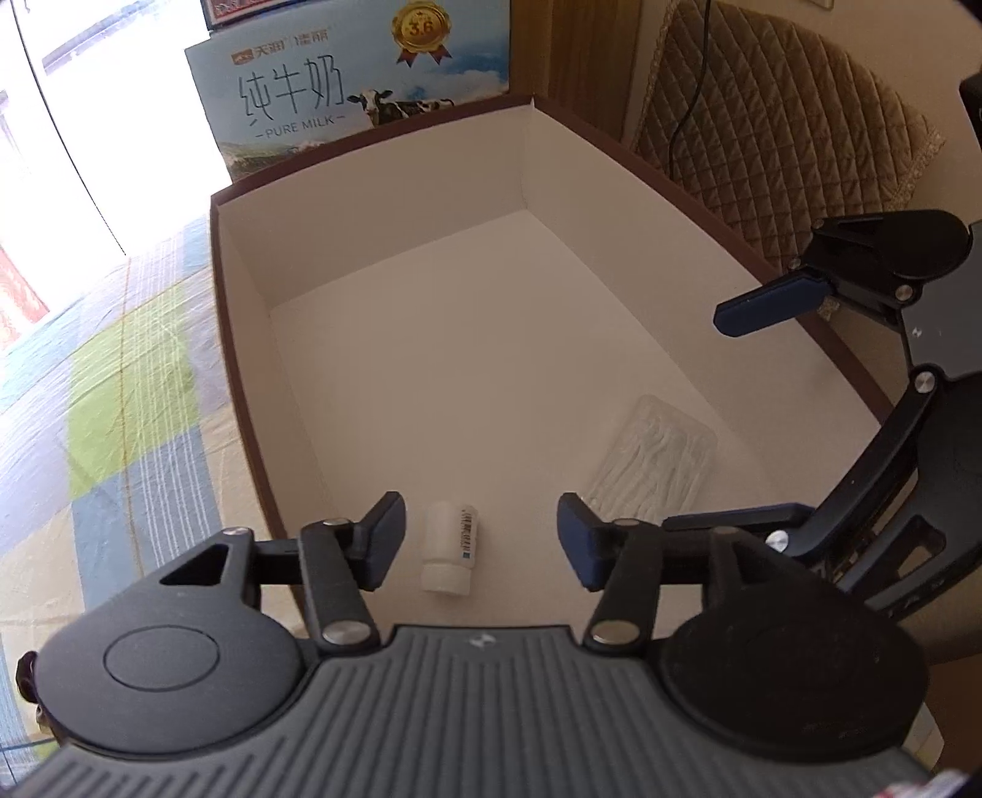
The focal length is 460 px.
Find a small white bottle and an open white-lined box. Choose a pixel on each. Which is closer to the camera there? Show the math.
Small white bottle: pixel (452, 547), depth ≈ 21.4 cm
Open white-lined box: pixel (393, 258), depth ≈ 35.0 cm
Depths: 21.4 < 35.0
Answer: small white bottle
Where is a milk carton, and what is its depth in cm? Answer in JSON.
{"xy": [356, 86], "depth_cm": 30.6}
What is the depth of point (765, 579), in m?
0.071
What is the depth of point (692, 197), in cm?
21.6
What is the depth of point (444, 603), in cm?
21.9
